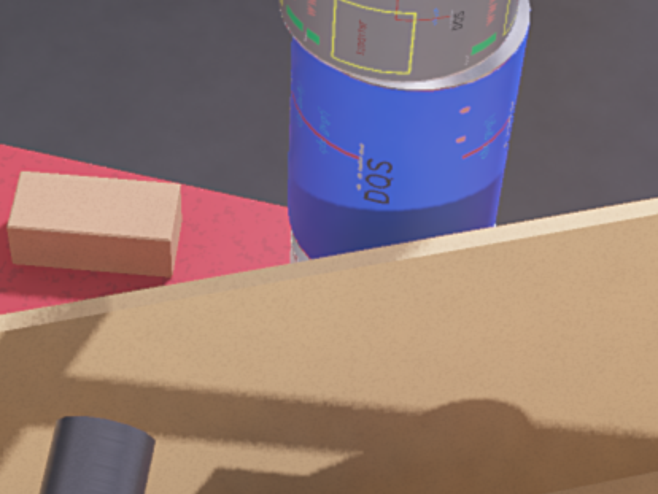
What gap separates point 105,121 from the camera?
184.6 centimetres

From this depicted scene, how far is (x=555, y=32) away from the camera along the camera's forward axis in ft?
6.396

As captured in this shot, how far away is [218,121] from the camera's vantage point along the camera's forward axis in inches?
72.89

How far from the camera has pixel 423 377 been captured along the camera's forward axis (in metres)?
0.615

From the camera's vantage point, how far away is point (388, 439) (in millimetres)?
641

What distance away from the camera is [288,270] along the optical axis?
55.5 centimetres

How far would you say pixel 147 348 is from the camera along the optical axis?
1.843 ft

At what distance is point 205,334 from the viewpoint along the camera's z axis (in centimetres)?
56.4

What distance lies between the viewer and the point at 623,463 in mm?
698
